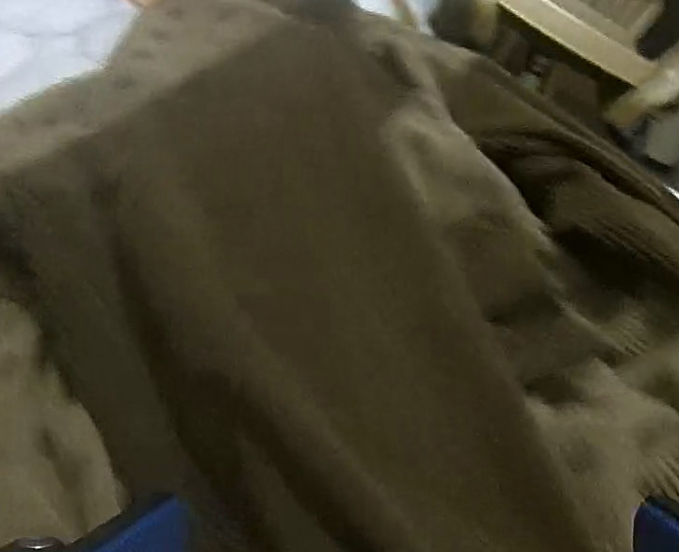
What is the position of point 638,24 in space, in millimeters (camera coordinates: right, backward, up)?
(473, -1027, 417)

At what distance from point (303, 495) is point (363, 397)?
0.035m

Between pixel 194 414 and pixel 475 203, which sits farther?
pixel 475 203

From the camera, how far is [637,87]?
1044mm

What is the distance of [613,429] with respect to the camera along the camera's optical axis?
7.66 inches

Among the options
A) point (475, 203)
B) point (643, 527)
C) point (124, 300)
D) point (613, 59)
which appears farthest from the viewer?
point (613, 59)

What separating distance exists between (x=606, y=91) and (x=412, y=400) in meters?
1.084

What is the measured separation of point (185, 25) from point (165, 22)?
0.013 m

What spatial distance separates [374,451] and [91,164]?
12.2 cm

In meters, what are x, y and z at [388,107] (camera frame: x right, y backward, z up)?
(0.018, -0.265, 0.064)

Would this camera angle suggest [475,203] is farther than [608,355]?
Yes

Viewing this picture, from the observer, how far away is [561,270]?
0.266 metres

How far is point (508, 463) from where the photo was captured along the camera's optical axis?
0.178 metres

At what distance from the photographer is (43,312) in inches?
6.85

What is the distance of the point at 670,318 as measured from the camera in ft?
0.799

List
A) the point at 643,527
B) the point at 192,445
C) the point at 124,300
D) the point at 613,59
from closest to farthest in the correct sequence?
the point at 643,527 < the point at 192,445 < the point at 124,300 < the point at 613,59

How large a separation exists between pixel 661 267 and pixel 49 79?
0.879 ft

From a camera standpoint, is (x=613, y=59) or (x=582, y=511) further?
(x=613, y=59)

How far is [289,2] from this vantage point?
0.317 m

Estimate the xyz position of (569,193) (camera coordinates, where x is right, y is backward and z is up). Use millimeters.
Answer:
(96, -288, 36)

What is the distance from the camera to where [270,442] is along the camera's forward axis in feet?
0.499

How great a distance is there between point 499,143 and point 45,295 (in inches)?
8.35

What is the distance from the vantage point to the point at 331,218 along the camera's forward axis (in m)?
0.209
